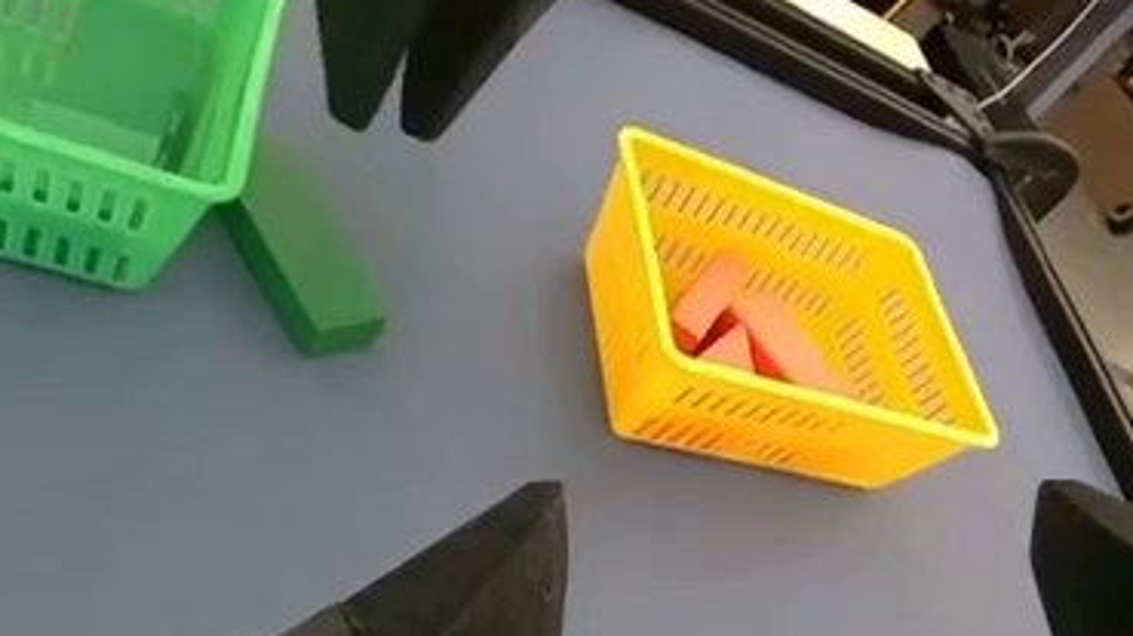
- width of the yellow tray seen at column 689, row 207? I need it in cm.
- 15.5 cm
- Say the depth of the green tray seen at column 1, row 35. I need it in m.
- 0.282 m
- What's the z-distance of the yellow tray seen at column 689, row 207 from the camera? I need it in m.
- 0.388 m
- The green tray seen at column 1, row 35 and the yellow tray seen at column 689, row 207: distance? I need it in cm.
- 22.5 cm
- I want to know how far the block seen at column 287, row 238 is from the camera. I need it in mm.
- 295 mm
